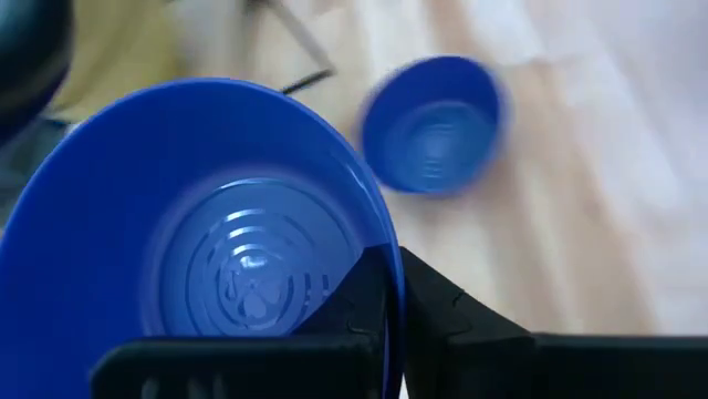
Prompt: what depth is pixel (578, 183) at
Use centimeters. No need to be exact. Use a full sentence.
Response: Pixel (578, 183) sits 26cm from the camera.

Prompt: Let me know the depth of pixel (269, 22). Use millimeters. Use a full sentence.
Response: Pixel (269, 22) appears at a camera distance of 510mm.

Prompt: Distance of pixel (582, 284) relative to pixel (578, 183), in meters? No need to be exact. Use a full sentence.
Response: Taking depth into account, pixel (578, 183) and pixel (582, 284) are 0.07m apart.

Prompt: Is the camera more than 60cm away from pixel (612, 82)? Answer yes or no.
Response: no

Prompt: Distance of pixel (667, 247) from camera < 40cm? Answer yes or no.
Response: yes

